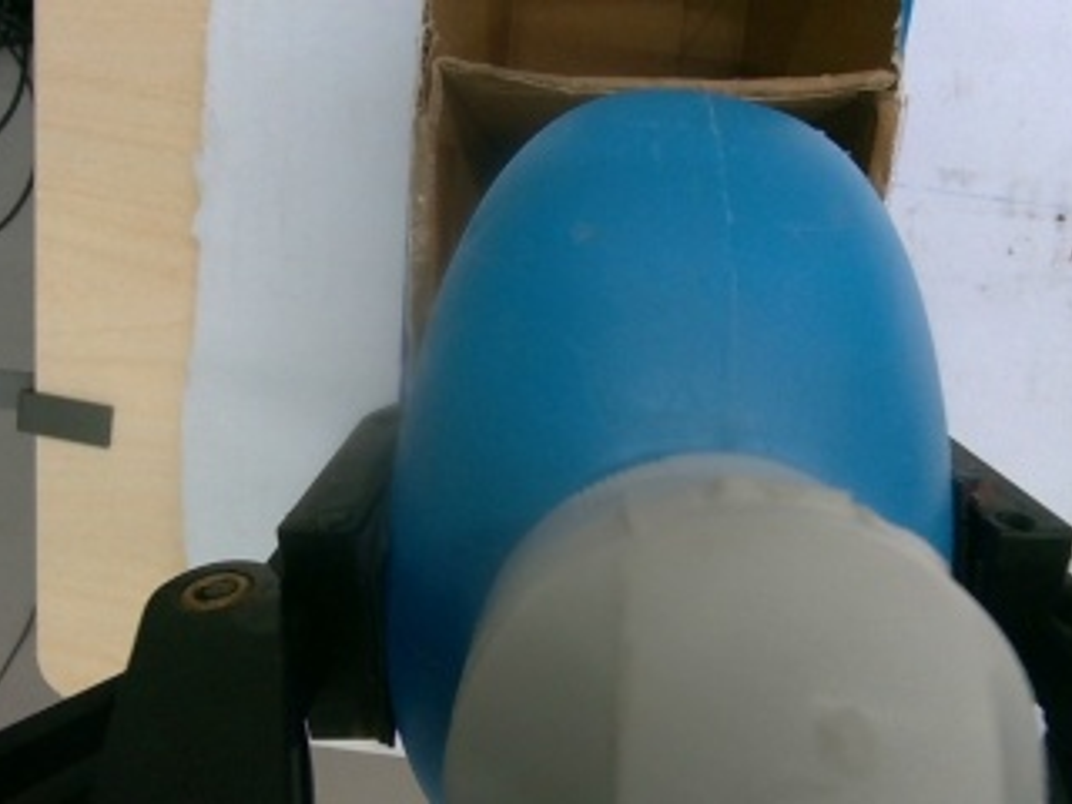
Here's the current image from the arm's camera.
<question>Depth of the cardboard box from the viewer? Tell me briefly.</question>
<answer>The camera is 5.9 in from the cardboard box.</answer>
